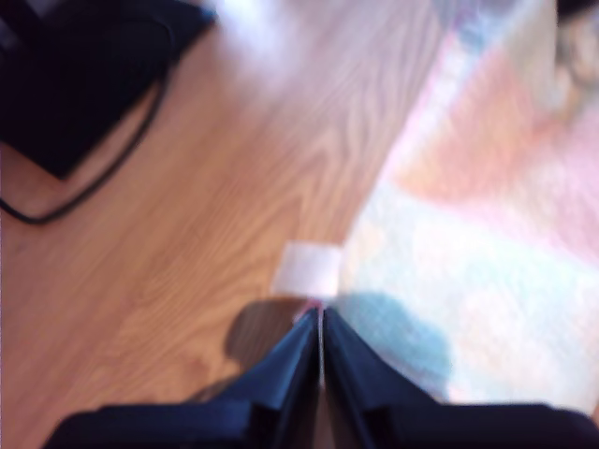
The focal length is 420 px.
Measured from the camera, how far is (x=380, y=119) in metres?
0.27

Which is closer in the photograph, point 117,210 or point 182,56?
point 117,210

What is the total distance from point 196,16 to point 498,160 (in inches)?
10.52

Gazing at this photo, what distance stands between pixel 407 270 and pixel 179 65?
245 mm

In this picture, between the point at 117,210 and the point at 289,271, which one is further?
the point at 117,210

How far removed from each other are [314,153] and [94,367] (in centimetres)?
17.3

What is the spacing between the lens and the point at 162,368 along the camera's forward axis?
8.64 inches

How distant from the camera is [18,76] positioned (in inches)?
14.38

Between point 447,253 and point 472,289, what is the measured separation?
0.85 inches

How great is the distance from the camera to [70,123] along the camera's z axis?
0.32 meters

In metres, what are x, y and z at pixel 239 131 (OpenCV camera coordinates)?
(-0.045, -0.067, 0.288)

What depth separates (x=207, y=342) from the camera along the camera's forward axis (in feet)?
0.72

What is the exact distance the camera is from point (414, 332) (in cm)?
19.9

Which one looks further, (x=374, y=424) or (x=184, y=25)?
(x=184, y=25)

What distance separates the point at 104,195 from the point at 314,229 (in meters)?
0.15

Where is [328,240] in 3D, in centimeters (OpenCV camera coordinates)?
(1.2, 0.6, 23.2)

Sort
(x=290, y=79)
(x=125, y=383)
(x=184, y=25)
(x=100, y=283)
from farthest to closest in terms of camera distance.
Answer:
(x=184, y=25) → (x=290, y=79) → (x=100, y=283) → (x=125, y=383)

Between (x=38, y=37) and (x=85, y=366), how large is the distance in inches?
11.90

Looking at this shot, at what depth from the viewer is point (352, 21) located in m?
0.31

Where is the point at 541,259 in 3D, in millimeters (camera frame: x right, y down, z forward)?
(111, 14, 201)

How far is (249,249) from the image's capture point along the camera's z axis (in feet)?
0.79

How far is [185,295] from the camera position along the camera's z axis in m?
0.24

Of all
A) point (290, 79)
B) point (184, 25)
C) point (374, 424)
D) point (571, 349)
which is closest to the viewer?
point (374, 424)
